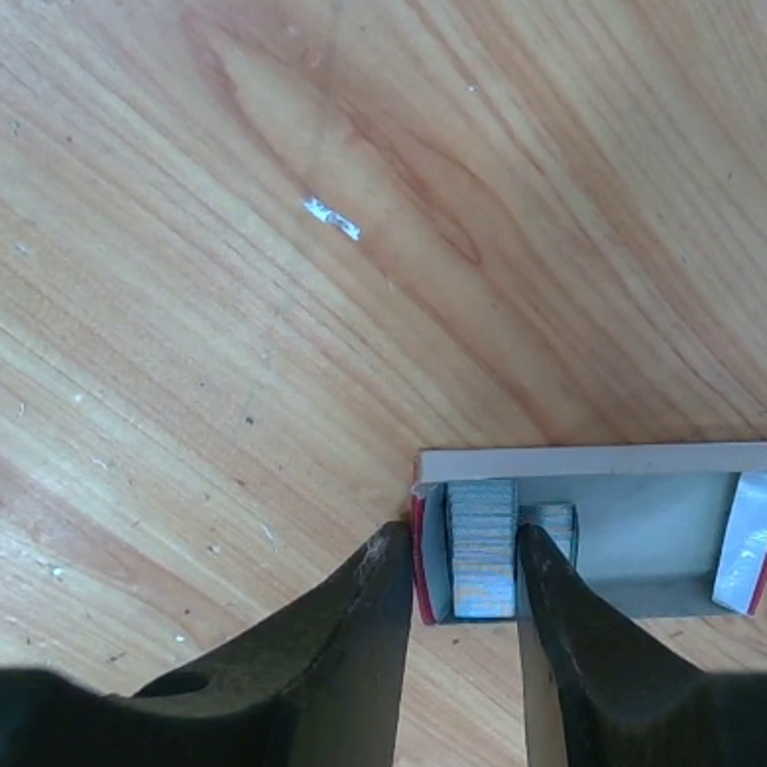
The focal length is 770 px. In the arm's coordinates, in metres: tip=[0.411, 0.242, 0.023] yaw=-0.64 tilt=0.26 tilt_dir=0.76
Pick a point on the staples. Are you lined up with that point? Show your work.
Staples: pixel (484, 547)
Where the gripper would land: (462, 543)
Gap right in the image ≈ 0.003 m
Gap up in the image ≈ 0.002 m
Image right, in the arm's axes = (cos(yaw), sin(yaw)) = (cos(-0.64), sin(-0.64)) = (0.802, -0.597)
Image up, in the arm's axes = (-sin(yaw), cos(yaw)) = (0.597, 0.802)
Move = gap right × image right + gap up × image up = 0.003 × (0.802, -0.597) + 0.002 × (0.597, 0.802) = (0.004, 0.000) m
Target = tip + move = (0.411, 0.242) + (0.004, 0.000) = (0.415, 0.242) m
Distance to move = √(0.004² + 0.000²) = 0.004 m
Lined up (within 0.02 m)? 0.004 < 0.02, so yes
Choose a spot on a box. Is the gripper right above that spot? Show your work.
Box: pixel (640, 463)
Where the gripper would land: (462, 543)
Gap right in the image ≈ 0.031 m
Gap up in the image ≈ 0.020 m
Image right, in the arm's axes = (cos(yaw), sin(yaw)) = (cos(-0.64), sin(-0.64)) = (0.802, -0.597)
Image up, in the arm's axes = (-sin(yaw), cos(yaw)) = (0.597, 0.802)
Move = gap right × image right + gap up × image up = 0.031 × (0.802, -0.597) + 0.020 × (0.597, 0.802) = (0.037, -0.002) m
Target = tip + move = (0.411, 0.242) + (0.037, -0.002) = (0.448, 0.240) m
Distance to move = √(0.037² + (-0.002)²) = 0.037 m
Lined up (within 0.02 m)? 0.037 ≥ 0.02, so no
